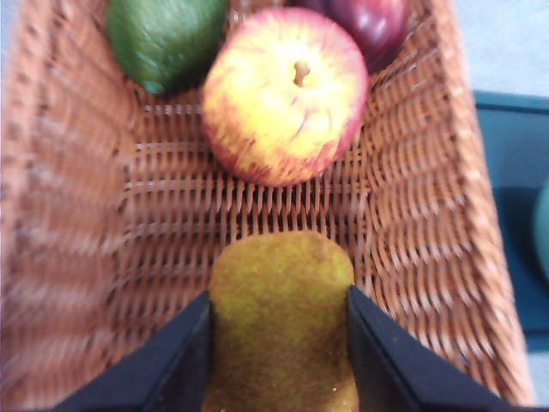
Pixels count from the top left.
Suppose the picture is mirrored left-to-right. Is the red-yellow apple then to the left or right of the dark red plum?
Answer:
right
To look directly at the dark red plum, should a person facing the camera head-on turn left or right?
Answer:
left
Suppose this photo were printed on window glass so it reads correctly from indoors. Seen from outdoors, is the kiwifruit to the left or right of the green avocado?
Answer:
left
If a robot that mixes up left and right were told to grab the one on the left in this view, which of the red-yellow apple or the green avocado would it grab?
Answer:
the red-yellow apple
If the photo were a map with north at the top, would the red-yellow apple be north of the dark red plum?
Answer:
no
